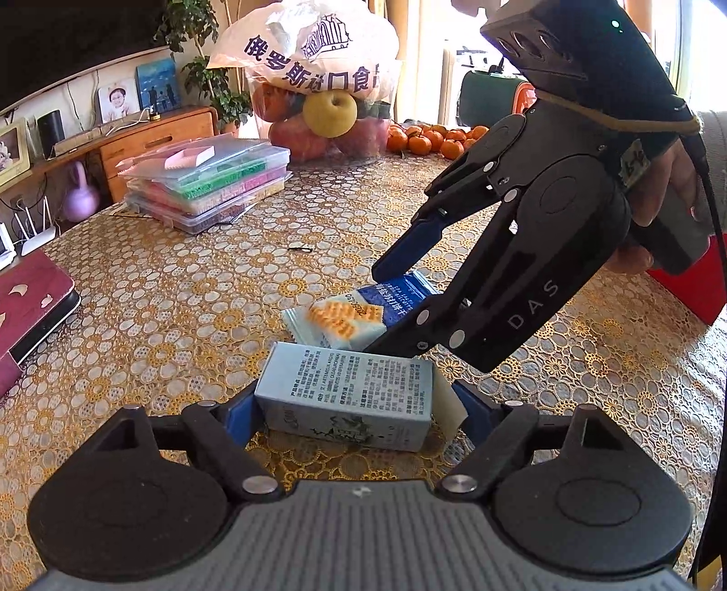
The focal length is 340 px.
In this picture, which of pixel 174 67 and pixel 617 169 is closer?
pixel 617 169

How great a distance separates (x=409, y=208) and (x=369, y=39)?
0.219 metres

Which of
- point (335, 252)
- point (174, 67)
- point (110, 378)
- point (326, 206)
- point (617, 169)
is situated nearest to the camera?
point (617, 169)

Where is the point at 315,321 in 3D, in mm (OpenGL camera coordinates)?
(-25, -10, -186)

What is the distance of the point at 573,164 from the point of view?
0.324ft

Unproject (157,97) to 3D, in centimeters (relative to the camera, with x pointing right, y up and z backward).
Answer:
(-97.5, 98.7, -120.2)

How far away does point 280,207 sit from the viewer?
12.94 inches

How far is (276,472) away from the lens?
0.433 ft

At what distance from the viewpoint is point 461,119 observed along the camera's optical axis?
61.7 centimetres

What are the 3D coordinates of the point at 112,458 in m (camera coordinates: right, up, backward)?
(-0.056, -0.035, -0.056)

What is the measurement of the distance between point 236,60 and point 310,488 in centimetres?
44.7

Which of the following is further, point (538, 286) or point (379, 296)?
point (379, 296)

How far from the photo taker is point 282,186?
0.361 m

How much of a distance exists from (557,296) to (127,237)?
373 millimetres

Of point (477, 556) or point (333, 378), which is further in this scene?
point (333, 378)

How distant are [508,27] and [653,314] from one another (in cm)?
25.2

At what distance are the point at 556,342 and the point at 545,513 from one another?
0.172m

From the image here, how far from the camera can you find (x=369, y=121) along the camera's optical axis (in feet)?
1.337

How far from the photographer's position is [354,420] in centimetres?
12.5

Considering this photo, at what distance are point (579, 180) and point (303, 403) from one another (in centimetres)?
13.0

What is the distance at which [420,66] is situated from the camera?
1321mm

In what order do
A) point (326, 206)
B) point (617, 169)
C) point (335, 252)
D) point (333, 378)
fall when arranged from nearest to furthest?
point (617, 169) → point (333, 378) → point (335, 252) → point (326, 206)

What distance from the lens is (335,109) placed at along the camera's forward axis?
0.364m
